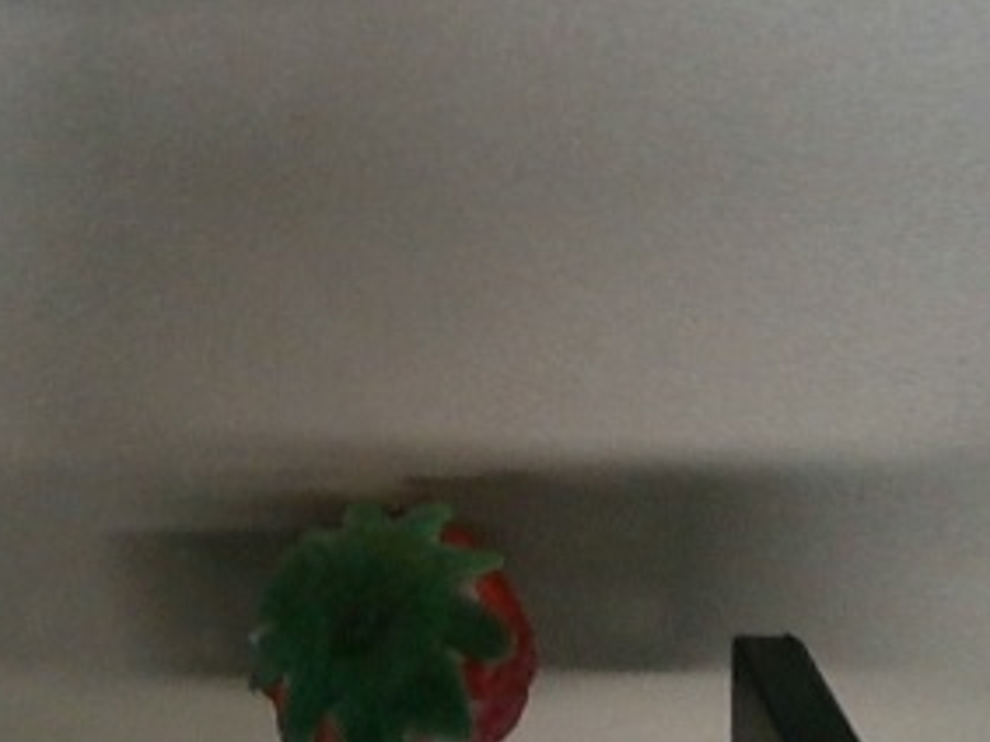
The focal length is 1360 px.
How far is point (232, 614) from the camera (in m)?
0.17
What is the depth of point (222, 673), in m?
0.17
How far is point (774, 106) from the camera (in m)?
0.15
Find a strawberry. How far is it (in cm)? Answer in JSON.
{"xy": [397, 659], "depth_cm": 14.7}
